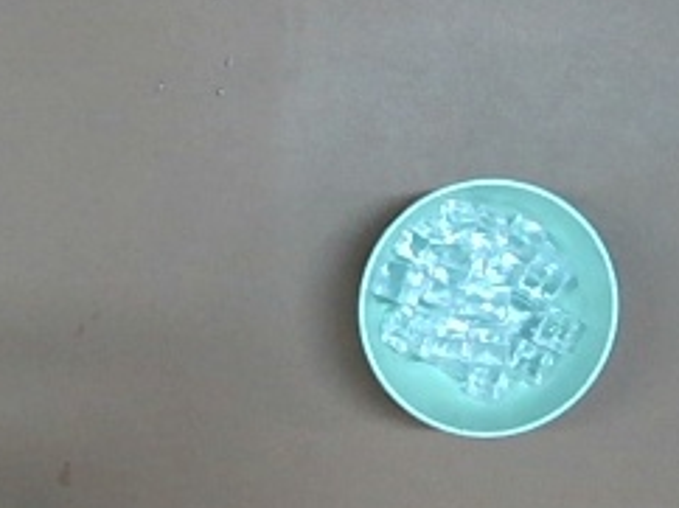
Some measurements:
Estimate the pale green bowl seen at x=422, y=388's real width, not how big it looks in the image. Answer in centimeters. The pale green bowl seen at x=422, y=388: about 13.4cm.
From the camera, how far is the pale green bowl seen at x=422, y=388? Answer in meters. Maybe 0.583m.
